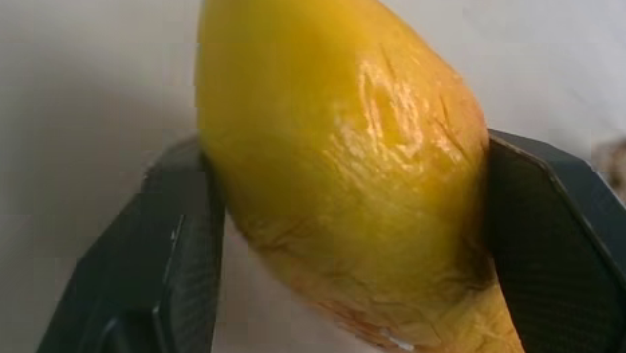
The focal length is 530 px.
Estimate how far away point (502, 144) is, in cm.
8.1
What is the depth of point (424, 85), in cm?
7.7
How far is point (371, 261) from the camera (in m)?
0.07
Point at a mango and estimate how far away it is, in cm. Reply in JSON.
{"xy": [350, 176], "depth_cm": 6.9}
